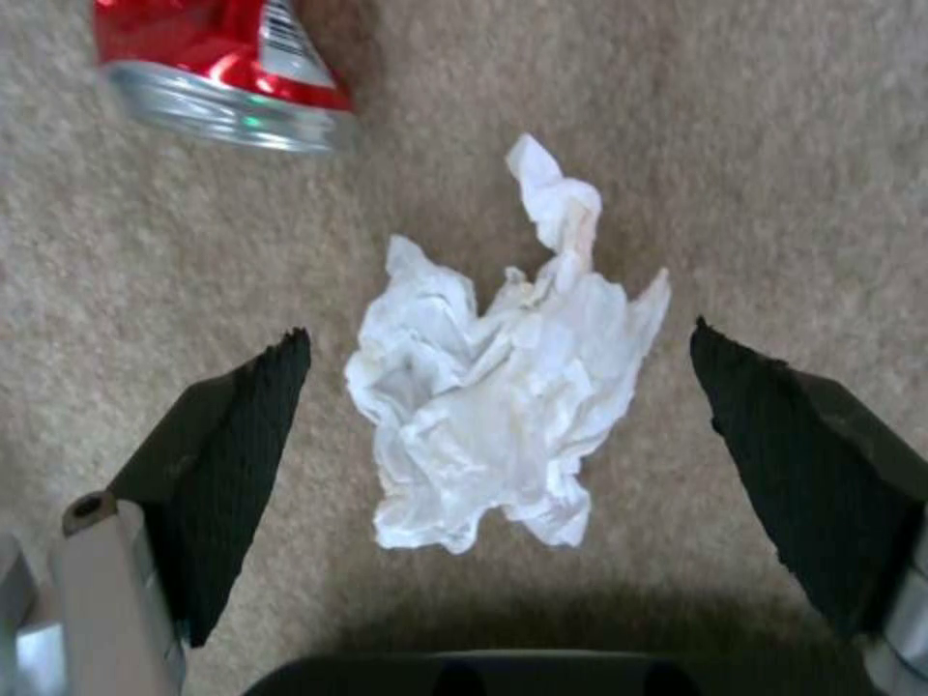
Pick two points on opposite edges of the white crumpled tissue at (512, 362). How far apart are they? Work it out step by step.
Physical size ≈ 8.3 cm
Edges: (367, 308), (629, 406)
Apparent size = sqrt((629 - 367)^2 + (406 - 308)^2) = 280 px
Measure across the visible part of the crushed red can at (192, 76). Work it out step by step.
Physical size ≈ 4.5 cm
Edges: (106, 76), (333, 76)
Apparent size = 333 - 106 = 227 px
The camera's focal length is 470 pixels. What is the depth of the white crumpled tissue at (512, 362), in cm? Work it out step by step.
Distance from the camera = focal length * physical size / apparent size = 470 * 8.3 / 280 = 13.9 cm
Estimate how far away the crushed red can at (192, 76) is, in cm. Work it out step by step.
Distance from the camera = focal length * physical size / apparent size = 470 * 4.5 / 227 = 9.3 cm
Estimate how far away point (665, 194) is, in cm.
12.7
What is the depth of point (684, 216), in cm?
12.9
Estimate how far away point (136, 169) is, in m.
0.158
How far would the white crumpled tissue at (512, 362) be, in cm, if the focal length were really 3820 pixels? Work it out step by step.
Distance from the camera = focal length * physical size / apparent size = 3820 * 8.3 / 280 = 113.2 cm
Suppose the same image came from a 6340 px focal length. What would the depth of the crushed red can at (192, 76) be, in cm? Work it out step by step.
Distance from the camera = focal length * physical size / apparent size = 6340 * 4.5 / 227 = 125.7 cm
